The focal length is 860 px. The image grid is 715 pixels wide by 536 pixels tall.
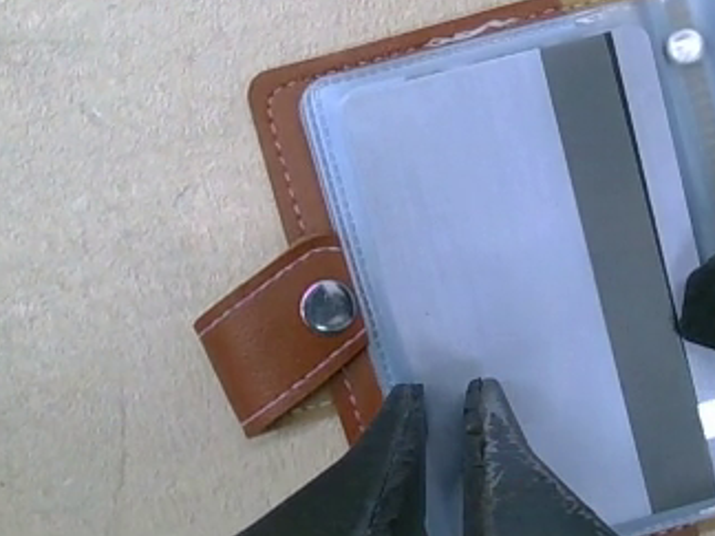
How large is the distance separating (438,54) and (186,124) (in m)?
0.05

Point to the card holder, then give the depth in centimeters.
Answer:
(446, 84), 14.6 centimeters

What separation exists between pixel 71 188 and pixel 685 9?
4.48 inches

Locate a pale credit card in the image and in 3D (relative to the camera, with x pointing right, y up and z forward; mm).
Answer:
(632, 274), at (48, -1, 146)

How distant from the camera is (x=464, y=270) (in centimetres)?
14.8

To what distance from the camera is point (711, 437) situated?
0.487 ft

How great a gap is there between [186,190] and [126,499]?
5.8 centimetres

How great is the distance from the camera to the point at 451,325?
0.15 m

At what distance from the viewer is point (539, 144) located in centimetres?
14.5

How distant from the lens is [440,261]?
0.15 m

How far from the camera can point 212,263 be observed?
0.526 feet

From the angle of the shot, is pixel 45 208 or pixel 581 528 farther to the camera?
pixel 45 208

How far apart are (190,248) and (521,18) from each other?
0.07 metres

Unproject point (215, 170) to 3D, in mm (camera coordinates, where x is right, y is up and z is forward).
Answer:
(-25, 17, 159)

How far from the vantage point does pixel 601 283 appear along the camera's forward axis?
14.7 cm

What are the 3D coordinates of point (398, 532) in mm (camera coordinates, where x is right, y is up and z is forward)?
(4, -25, 83)

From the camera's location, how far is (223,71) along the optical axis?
6.17 inches

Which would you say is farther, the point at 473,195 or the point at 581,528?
the point at 473,195

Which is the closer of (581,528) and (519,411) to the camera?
(581,528)
